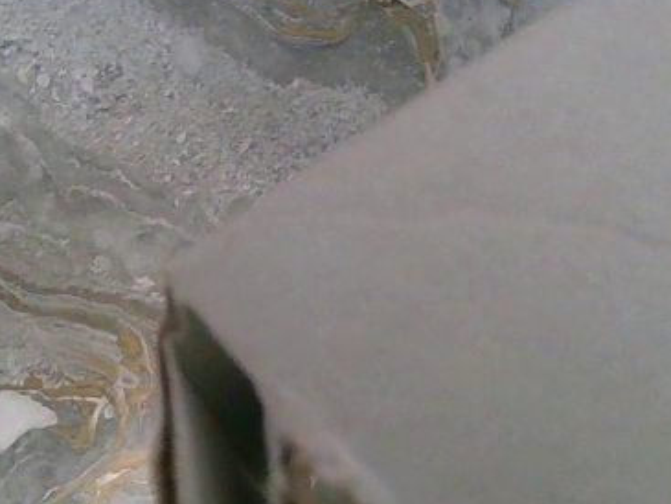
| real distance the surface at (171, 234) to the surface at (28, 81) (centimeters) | 6 |
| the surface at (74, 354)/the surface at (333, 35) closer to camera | surface at (74, 354) |
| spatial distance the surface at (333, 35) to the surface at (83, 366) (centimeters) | 14 |
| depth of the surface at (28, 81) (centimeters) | 21 |
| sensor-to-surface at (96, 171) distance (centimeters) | 22 |
